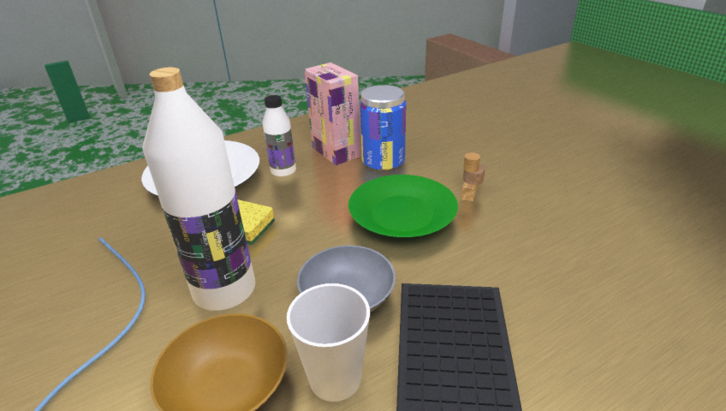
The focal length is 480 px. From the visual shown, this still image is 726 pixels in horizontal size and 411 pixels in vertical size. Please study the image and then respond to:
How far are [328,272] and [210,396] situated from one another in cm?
22.5

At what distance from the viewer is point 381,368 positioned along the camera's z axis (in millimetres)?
562

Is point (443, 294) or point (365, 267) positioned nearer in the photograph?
point (443, 294)

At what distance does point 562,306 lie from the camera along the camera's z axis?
0.631 meters

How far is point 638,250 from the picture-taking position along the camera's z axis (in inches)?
28.16

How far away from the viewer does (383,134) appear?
2.881 feet

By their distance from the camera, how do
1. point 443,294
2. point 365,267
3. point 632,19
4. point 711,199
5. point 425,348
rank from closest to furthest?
point 425,348 → point 443,294 → point 365,267 → point 711,199 → point 632,19

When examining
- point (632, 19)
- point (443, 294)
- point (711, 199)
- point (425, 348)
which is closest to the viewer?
point (425, 348)

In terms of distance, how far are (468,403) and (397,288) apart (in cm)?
19.8

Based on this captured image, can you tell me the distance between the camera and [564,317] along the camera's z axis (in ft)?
2.019

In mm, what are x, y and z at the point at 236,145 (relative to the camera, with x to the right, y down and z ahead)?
(-261, -123, 994)

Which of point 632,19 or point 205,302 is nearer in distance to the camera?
point 205,302

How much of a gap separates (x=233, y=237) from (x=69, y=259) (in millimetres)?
326

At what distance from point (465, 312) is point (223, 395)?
301mm

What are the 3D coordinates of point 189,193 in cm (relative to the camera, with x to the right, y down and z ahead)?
(-19.4, -1.3, 53.8)

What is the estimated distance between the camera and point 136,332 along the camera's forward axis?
61.8 cm

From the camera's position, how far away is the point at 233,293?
63.8 cm

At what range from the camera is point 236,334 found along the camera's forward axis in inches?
23.12

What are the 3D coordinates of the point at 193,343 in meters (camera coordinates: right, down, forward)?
(-0.201, 0.165, 0.573)

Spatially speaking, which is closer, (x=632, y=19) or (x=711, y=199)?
(x=711, y=199)

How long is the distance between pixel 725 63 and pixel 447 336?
1149 mm

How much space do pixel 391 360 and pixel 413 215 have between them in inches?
11.31

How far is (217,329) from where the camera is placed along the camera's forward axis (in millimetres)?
586
